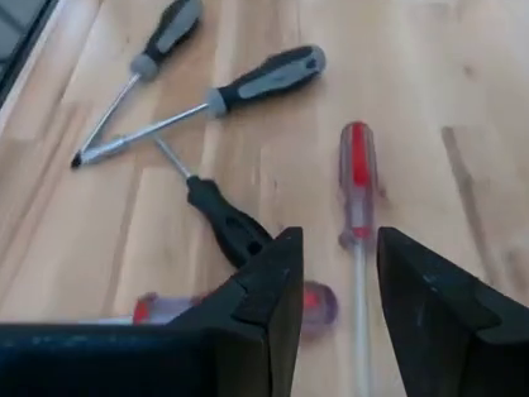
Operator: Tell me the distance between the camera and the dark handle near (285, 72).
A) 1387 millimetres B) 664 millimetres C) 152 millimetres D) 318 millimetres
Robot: D) 318 millimetres
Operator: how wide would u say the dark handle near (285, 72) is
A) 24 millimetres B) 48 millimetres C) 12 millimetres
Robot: A) 24 millimetres
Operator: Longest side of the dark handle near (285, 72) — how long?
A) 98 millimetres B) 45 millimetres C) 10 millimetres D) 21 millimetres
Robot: A) 98 millimetres
